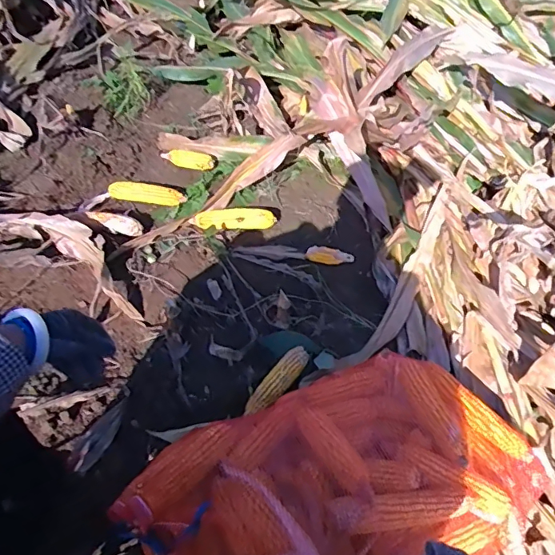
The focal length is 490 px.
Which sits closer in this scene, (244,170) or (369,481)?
(369,481)

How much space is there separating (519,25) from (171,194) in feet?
5.058

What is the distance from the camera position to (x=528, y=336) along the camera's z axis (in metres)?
1.035

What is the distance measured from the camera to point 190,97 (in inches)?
69.85

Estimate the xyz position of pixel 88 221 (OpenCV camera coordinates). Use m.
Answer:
(-0.464, -0.138, 1.201)

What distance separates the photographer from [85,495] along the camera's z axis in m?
0.868

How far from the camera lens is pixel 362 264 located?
50.14 inches

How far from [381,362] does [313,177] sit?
710 millimetres

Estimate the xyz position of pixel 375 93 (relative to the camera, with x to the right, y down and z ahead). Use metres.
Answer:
(0.295, -0.552, 1.472)

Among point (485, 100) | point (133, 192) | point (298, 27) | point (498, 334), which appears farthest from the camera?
point (298, 27)

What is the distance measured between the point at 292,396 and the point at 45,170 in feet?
3.262

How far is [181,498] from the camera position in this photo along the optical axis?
76.3cm

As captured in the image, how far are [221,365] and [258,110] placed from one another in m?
0.949

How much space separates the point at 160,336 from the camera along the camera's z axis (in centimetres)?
108.7

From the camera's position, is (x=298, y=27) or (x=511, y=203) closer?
(x=511, y=203)

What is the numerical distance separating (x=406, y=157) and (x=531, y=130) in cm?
57.0

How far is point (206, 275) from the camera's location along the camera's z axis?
118.9cm

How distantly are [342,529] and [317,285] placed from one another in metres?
0.610

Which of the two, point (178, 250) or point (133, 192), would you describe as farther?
point (133, 192)

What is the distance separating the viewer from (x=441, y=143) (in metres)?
1.496

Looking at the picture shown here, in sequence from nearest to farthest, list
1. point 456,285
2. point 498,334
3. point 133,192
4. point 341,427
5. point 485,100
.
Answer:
point 341,427
point 498,334
point 456,285
point 133,192
point 485,100

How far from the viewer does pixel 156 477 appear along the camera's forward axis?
0.787 metres

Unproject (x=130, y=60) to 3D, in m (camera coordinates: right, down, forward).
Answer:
(-0.523, -0.774, 1.745)
